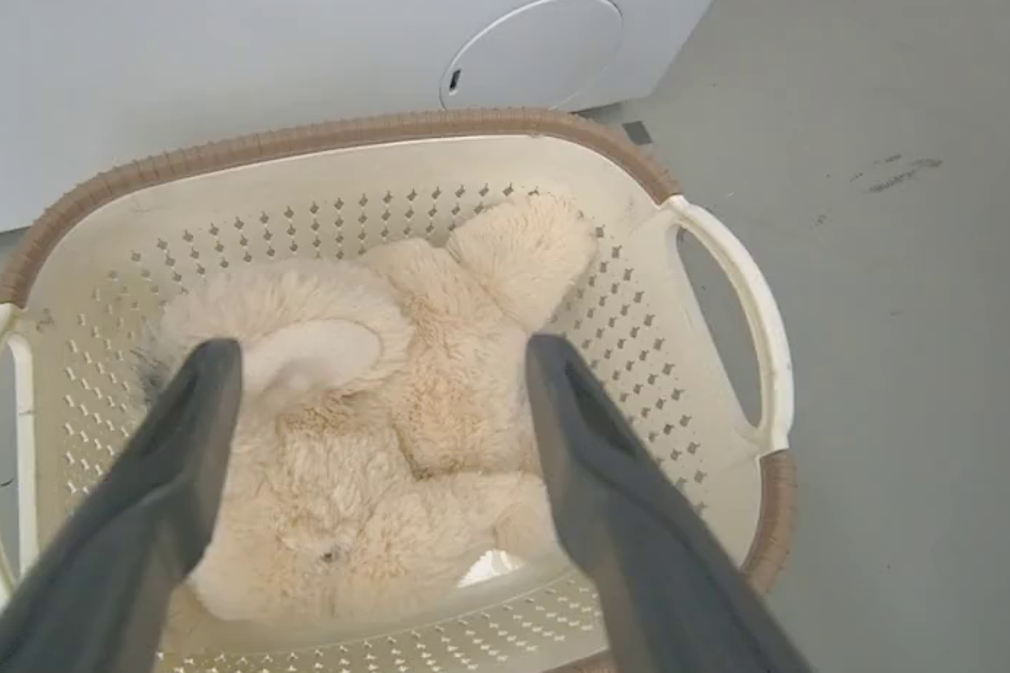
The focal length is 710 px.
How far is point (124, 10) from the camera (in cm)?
29.9
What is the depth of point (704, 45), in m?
0.559
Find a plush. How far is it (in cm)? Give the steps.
Position in the image: (385, 486)
Opposite edges: (355, 262), (438, 598)
Size in the image = √((438 − 355)² + (598 − 262)²) = 346 px
Physical size ≈ 14.5 cm
Depth = focal length × physical size ÷ size in the image = 710 × 14.5 ÷ 346 = 29.8 cm
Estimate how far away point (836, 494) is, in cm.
43.3
